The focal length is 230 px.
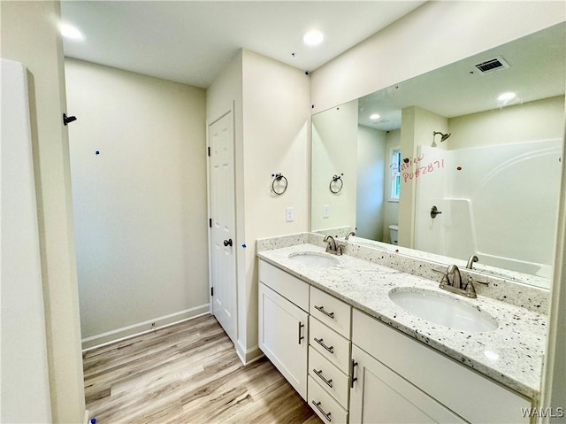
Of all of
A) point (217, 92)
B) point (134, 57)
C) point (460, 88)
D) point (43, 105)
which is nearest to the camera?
point (43, 105)

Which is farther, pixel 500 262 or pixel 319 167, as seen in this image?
pixel 319 167

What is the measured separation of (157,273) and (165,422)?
126cm

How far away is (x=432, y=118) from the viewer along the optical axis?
4.52 feet

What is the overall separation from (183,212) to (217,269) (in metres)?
0.71

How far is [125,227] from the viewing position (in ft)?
7.07

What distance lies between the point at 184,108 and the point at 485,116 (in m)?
2.44

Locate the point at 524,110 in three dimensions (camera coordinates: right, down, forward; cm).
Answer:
(112, -47, 106)

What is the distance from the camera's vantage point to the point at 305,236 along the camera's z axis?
2.16 m

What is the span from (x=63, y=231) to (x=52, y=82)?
2.23 ft

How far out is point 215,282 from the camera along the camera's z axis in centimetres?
250

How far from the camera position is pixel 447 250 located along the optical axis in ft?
4.45

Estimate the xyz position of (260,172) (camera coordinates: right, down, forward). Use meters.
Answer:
(-0.18, -0.32, 1.85)

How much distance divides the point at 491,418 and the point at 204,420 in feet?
4.89

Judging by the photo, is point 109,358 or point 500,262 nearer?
point 500,262

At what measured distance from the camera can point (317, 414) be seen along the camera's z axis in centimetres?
142

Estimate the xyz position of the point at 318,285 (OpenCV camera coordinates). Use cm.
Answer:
(20, 41, 128)

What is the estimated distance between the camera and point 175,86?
2.30m

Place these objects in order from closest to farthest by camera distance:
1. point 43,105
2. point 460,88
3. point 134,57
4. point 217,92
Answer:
point 43,105
point 460,88
point 134,57
point 217,92

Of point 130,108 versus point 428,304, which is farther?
point 130,108

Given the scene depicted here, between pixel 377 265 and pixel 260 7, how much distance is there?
175 cm

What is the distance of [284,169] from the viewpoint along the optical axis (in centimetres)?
199

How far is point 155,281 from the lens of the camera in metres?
2.32
